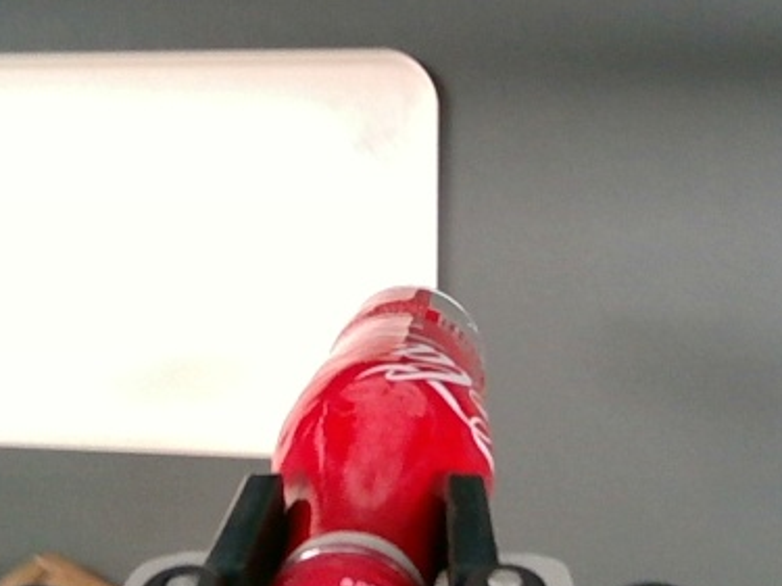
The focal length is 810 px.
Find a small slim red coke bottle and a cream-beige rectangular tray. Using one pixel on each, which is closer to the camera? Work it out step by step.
Small slim red coke bottle: at (386, 420), depth ≈ 16.9 cm
Cream-beige rectangular tray: at (140, 238), depth ≈ 54.0 cm
Comparison: 16.9 < 54.0
Answer: small slim red coke bottle
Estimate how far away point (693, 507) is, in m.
0.529
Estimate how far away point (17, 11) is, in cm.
53.6
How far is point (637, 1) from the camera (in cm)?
50.6
